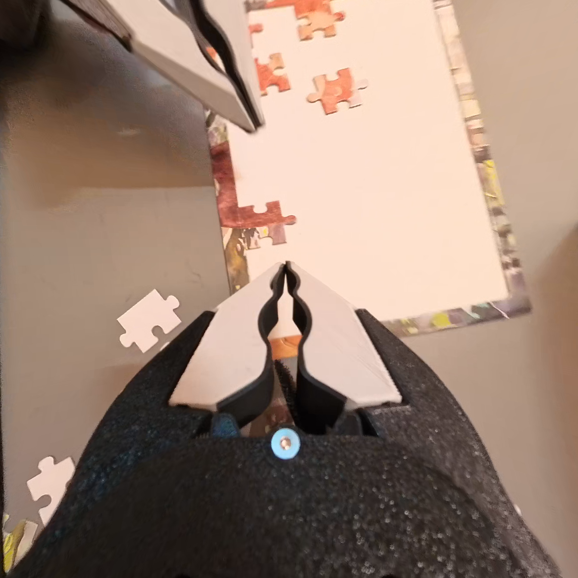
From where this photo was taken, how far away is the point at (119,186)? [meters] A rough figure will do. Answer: 0.19 meters
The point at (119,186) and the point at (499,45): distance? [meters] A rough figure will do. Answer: 0.33 meters
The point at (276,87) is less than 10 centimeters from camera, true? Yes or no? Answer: No
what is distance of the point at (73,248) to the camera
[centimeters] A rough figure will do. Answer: 18 centimeters
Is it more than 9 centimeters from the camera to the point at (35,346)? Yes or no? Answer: Yes
